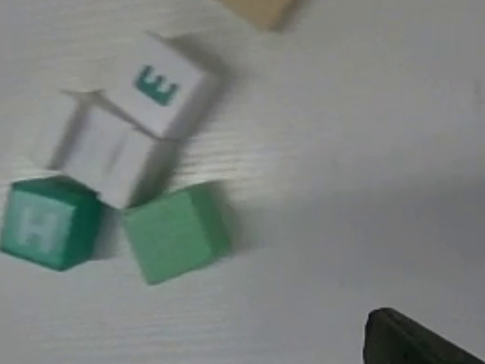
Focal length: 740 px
Operator: If the white block @ 164,89 should be pushed away from the teal-green cube @ 51,214, do the fingers go on its left or right side in the camera image?
Robot: left
Operator: Which side of the frame, left or right, holds the white block @ 164,89?
Robot: left
Operator: Suppose the image is cut in two down the middle and only the left piece is saved. Is the teal-green cube @ 51,214 in the saved piece?
Robot: yes
